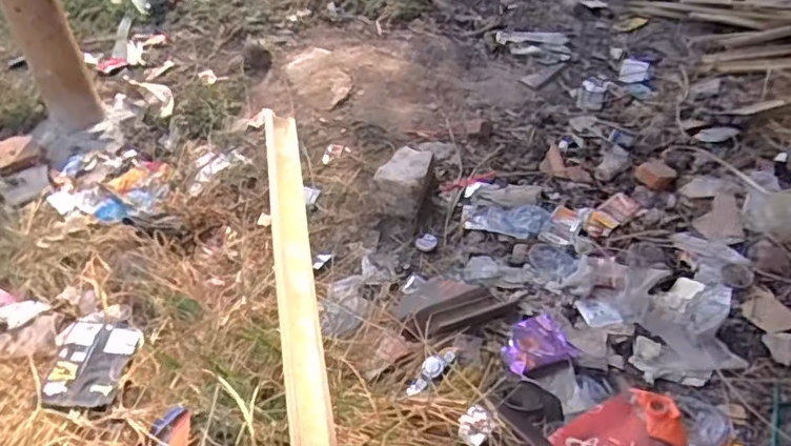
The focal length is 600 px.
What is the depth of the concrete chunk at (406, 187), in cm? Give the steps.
Edges: (405, 146), (405, 220)
Actual span ≈ 15.9 cm
Apparent span = 220 − 146 = 74 px
Depth = focal length × actual span ÷ apparent span = 600 × 15.9 ÷ 74 = 128.9 cm
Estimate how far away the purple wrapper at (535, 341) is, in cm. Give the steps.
Edges: (501, 356), (564, 334)
Actual span ≈ 11.4 cm
Apparent span = √((564 − 501)² + (356 − 334)²) = 67 px
Depth = focal length × actual span ÷ apparent span = 600 × 11.4 ÷ 67 = 102.1 cm
